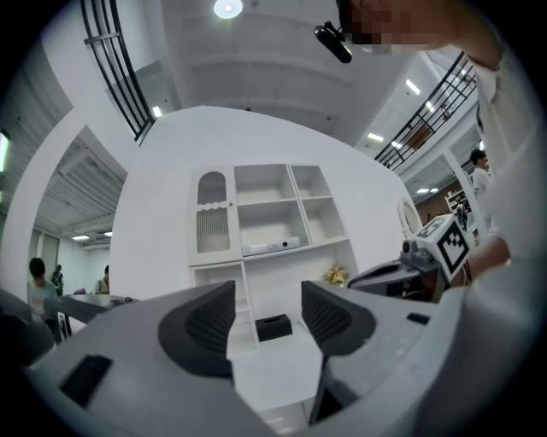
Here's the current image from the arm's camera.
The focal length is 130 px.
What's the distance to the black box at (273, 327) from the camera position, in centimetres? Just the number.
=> 61.9
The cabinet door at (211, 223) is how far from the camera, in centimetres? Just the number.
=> 68.4
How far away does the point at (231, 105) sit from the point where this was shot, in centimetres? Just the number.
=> 327.6
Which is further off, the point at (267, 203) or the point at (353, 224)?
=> point at (353, 224)
